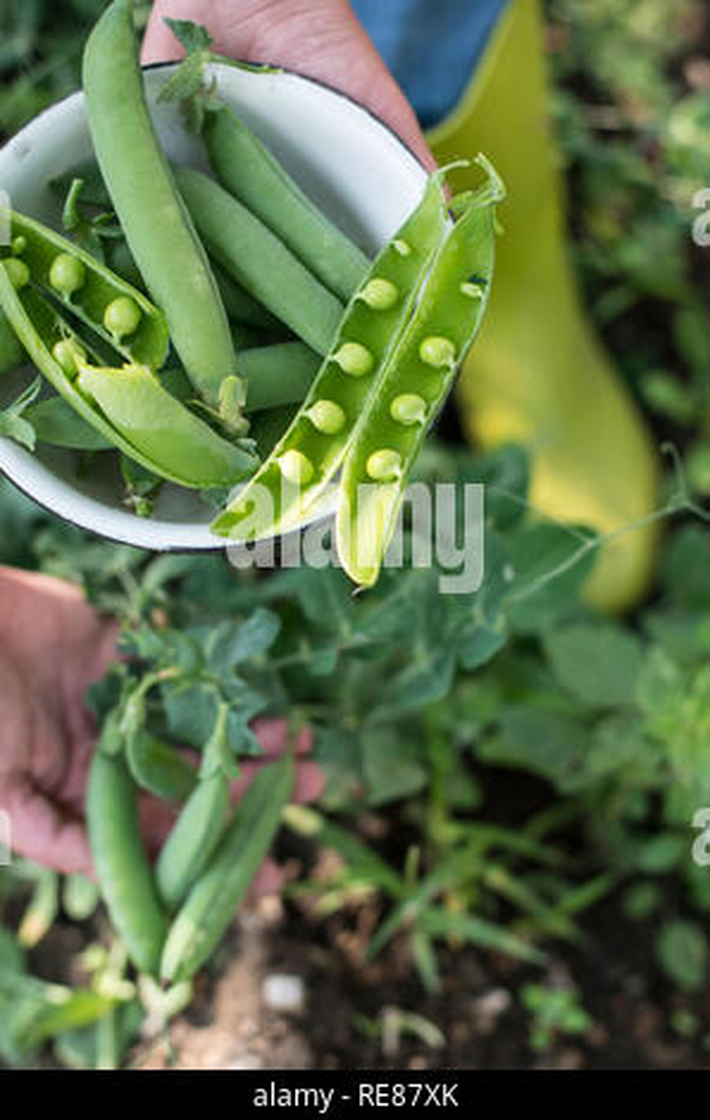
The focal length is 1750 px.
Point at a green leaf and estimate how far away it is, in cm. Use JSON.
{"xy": [477, 932], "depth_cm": 61.1}
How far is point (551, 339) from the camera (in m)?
0.726
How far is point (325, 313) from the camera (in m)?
0.448
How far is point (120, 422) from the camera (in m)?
0.414
